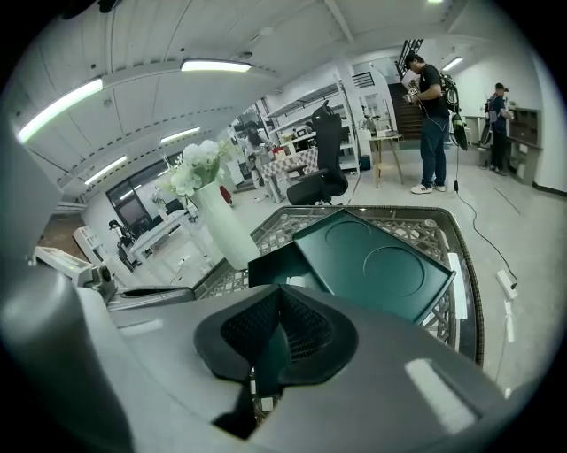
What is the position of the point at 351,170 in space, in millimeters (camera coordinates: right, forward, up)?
(1556, 2744, 1183)

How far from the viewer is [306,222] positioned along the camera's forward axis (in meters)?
0.467

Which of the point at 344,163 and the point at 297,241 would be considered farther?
the point at 344,163

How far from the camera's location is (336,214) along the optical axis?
0.285 metres

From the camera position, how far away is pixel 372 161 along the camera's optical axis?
2579mm

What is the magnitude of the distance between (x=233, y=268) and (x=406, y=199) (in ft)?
6.425

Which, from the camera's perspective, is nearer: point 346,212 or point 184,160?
point 184,160

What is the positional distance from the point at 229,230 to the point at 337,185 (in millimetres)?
1038

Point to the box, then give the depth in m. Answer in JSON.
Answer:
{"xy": [273, 264], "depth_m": 0.298}

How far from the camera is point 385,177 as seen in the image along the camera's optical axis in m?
1.943

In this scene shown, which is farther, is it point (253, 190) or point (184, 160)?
point (253, 190)

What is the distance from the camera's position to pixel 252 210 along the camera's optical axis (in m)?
2.829

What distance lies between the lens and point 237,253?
0.323 m

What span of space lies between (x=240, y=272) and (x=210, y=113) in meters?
4.714

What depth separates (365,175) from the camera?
2303 millimetres

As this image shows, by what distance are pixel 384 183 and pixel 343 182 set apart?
1352 mm

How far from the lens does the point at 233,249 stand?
0.317m

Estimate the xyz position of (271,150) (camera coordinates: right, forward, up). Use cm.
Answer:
(-19.0, 209.6, 120.4)
